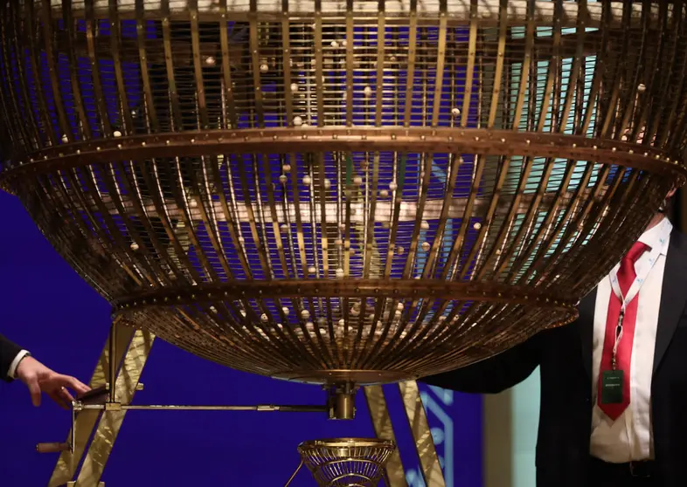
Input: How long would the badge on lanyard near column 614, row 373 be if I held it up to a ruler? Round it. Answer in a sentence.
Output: The overall length of the badge on lanyard near column 614, row 373 works out to 51 centimeters.
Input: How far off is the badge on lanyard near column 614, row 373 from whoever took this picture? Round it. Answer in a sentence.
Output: The badge on lanyard near column 614, row 373 is at a depth of 427 centimeters.
